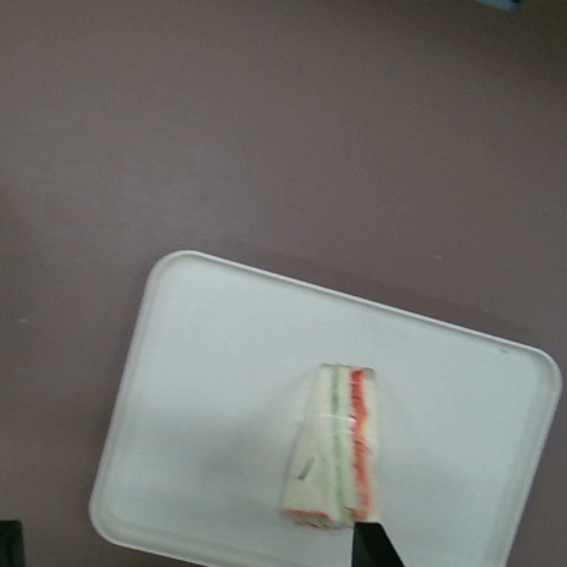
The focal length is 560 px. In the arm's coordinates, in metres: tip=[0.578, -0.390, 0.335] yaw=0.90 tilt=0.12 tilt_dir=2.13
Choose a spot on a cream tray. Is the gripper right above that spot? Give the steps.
Cream tray: at (218, 386)
Where the gripper would land: (202, 391)
Offset right in the image ≈ 0.013 m
Offset up in the image ≈ 0.005 m
Image right, in the arm's axes = (cos(yaw), sin(yaw)) = (cos(0.90), sin(0.90)) = (0.622, 0.783)
Image up, in the arm's axes = (-sin(yaw), cos(yaw)) = (-0.783, 0.622)
Move = offset right × image right + offset up × image up = 0.013 × (0.622, 0.783) + 0.005 × (-0.783, 0.622) = (0.004, 0.013) m
Target = tip + move = (0.578, -0.390) + (0.004, 0.013) = (0.582, -0.377) m
Distance to move = √(0.004² + 0.013²) = 0.014 m
Lined up (within 0.02 m)? 0.014 < 0.02, so yes
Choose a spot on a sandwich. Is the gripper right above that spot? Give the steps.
Sandwich: at (337, 449)
Where the gripper would land: (202, 391)
Offset right in the image ≈ 0.115 m
Offset up in the image ≈ -0.050 m
Image right, in the arm's axes = (cos(yaw), sin(yaw)) = (cos(0.90), sin(0.90)) = (0.622, 0.783)
Image up, in the arm's axes = (-sin(yaw), cos(yaw)) = (-0.783, 0.622)
Move = offset right × image right + offset up × image up = 0.115 × (0.622, 0.783) + (-0.050) × (-0.783, 0.622) = (0.111, 0.059) m
Target = tip + move = (0.578, -0.390) + (0.111, 0.059) = (0.689, -0.331) m
Distance to move = √(0.111² + 0.059²) = 0.126 m
Lined up (within 0.02 m)? 0.126 ≥ 0.02, so no
